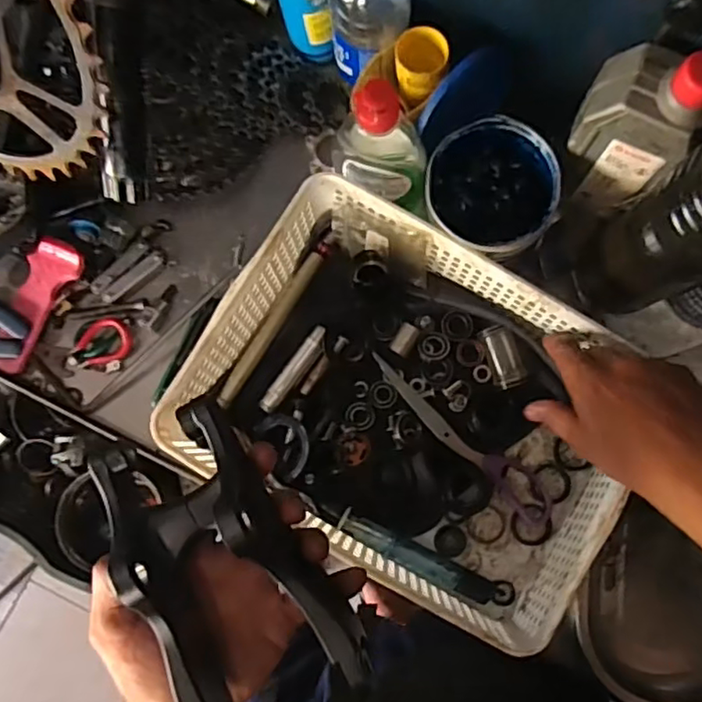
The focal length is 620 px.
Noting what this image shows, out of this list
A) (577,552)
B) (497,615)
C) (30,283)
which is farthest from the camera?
(30,283)

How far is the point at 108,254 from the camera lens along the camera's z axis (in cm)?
57.4

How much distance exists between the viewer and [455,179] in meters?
0.537

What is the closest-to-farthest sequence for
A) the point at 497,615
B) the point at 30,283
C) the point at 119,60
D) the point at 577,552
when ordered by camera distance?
1. the point at 119,60
2. the point at 577,552
3. the point at 497,615
4. the point at 30,283

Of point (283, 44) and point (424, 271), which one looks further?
point (283, 44)

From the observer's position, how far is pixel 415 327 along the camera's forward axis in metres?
0.530

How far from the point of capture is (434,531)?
511 mm

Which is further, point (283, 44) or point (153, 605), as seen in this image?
point (283, 44)

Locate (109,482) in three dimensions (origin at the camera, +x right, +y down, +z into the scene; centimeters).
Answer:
(-12.9, 7.2, 34.0)

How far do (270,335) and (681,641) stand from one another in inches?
17.26

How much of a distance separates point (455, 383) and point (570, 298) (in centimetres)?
13.8

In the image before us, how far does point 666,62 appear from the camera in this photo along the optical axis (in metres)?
0.414

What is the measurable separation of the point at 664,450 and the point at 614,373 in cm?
6.1

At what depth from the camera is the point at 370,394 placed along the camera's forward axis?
526 millimetres

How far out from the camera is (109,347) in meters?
0.561

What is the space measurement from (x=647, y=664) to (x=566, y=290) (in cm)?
33.4

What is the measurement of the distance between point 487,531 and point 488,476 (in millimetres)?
48

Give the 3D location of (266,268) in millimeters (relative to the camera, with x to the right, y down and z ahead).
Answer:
(-64, -63, 503)

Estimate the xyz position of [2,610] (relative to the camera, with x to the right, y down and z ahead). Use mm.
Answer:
(-723, 546, 1314)

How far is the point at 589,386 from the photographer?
41.2 cm

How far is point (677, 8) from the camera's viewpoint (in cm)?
33.0

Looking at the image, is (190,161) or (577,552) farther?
(190,161)

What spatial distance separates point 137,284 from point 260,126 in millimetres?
176
